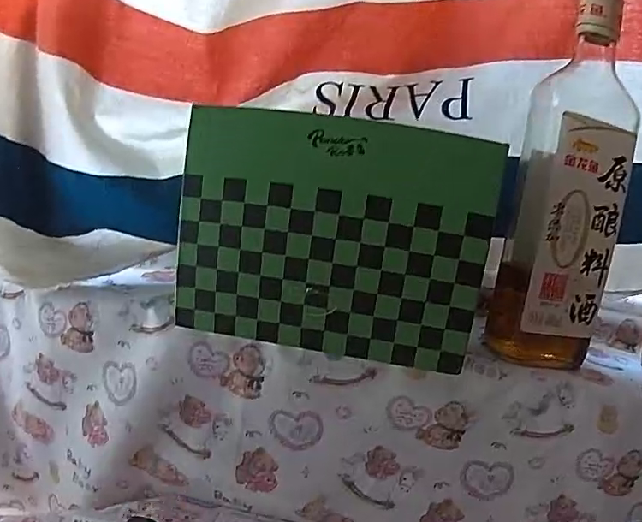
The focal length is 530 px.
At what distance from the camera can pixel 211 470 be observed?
0.34 meters

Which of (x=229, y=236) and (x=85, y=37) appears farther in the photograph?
(x=85, y=37)

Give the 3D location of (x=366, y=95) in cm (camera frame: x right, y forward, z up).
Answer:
(3.3, 39.9, 13.1)

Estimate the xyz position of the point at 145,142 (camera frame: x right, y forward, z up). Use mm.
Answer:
(-130, 369, 91)

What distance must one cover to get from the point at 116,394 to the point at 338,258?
0.19 m

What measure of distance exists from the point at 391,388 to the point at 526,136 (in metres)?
0.18

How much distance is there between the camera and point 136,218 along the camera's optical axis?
375 mm

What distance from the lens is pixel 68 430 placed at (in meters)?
0.37

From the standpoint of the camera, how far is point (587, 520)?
0.30 m

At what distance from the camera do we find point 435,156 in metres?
0.27

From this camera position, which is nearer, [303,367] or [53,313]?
[303,367]

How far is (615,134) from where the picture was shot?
0.924ft

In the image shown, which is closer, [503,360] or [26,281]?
[503,360]

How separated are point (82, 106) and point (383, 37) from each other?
0.22 m

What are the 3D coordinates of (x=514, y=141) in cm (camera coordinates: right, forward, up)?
(13.4, 35.2, 9.0)

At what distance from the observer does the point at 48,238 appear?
1.237 feet

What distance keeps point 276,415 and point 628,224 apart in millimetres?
293

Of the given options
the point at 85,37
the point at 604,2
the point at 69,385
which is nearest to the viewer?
the point at 604,2

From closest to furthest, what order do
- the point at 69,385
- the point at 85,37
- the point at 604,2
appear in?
the point at 604,2
the point at 85,37
the point at 69,385

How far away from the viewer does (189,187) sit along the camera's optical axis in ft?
0.96

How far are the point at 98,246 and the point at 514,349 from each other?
12.38 inches

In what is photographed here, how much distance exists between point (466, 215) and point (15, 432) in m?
0.40

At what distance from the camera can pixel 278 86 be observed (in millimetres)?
376
